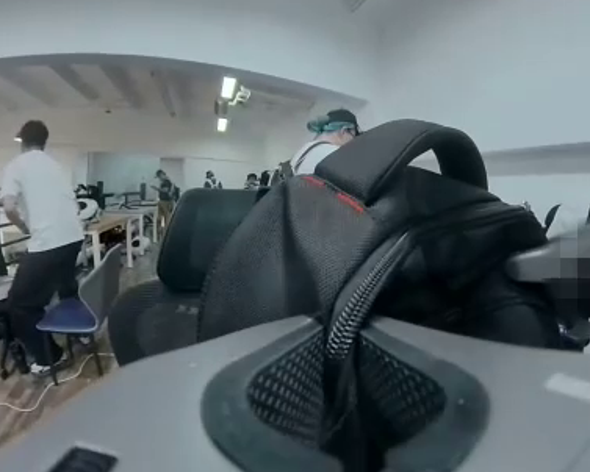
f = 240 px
What's the depth to the spot at pixel (172, 172)?
499.3 centimetres
What's the depth to the spot at pixel (377, 336)?
9.1 centimetres
What's the depth to the spot at pixel (334, 41)?
178.8 centimetres
What's the depth to the spot at pixel (183, 338)?
34.8 centimetres
